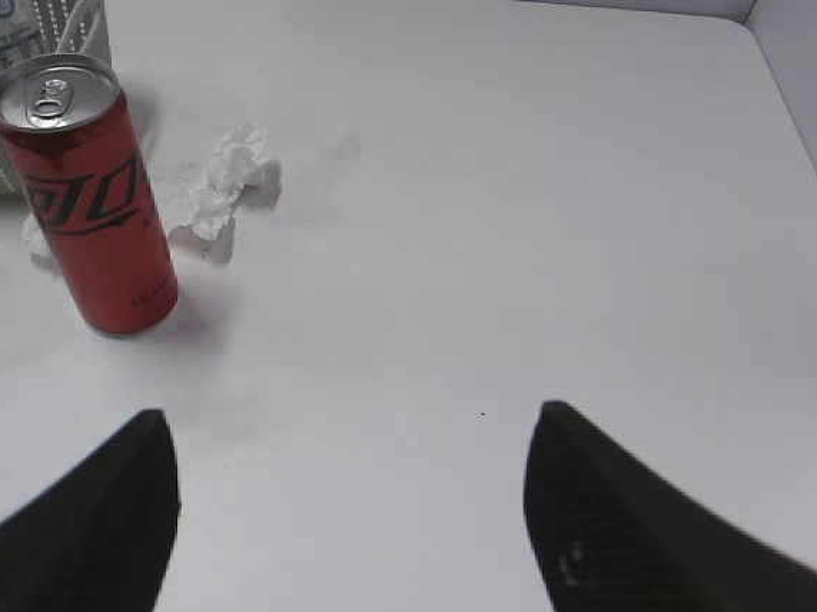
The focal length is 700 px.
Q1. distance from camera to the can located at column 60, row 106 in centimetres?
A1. Looks like 29 cm.

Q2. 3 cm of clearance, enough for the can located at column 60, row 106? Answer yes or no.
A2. No.

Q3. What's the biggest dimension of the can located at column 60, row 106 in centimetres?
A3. Roughly 14 cm.

